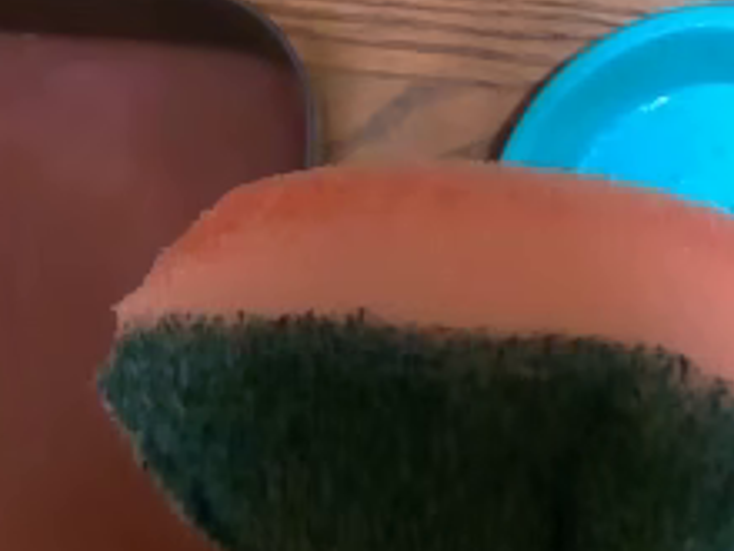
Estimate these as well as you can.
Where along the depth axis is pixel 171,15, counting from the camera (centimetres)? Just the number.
25.3
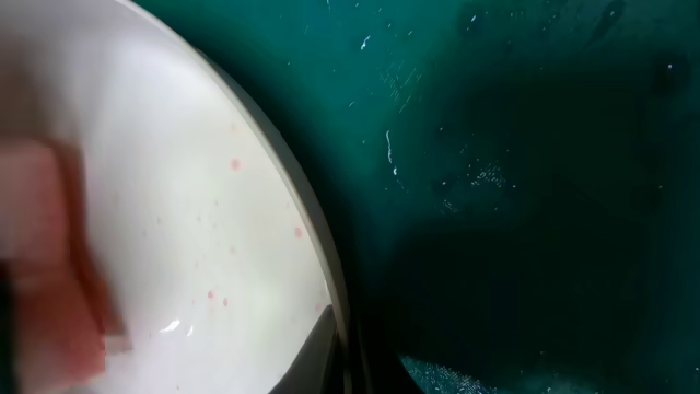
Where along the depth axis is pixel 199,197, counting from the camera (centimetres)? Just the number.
10.8
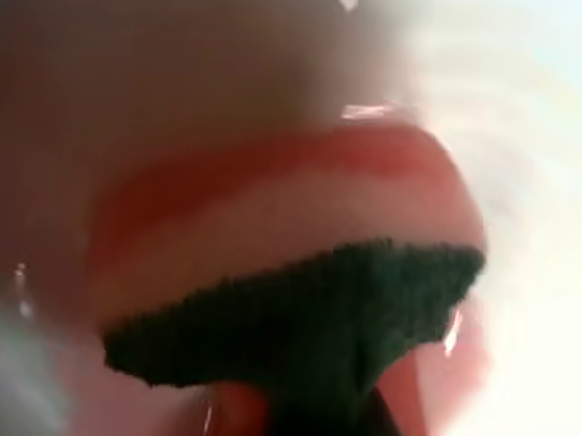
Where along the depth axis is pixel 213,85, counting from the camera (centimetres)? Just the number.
7.9
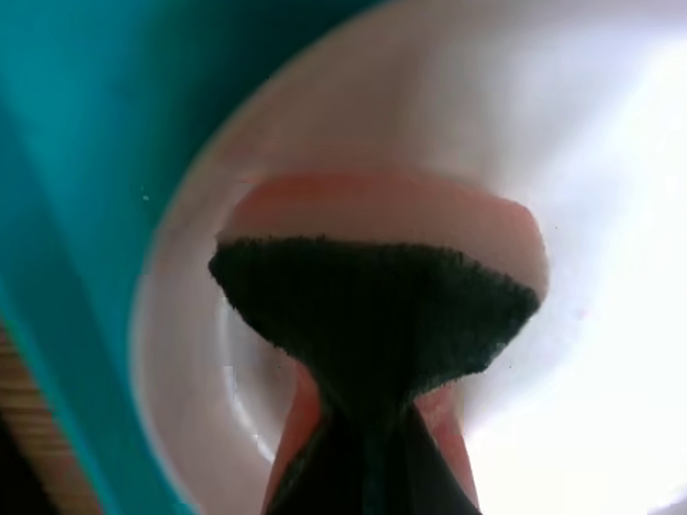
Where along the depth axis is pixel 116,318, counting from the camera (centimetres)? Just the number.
14.3
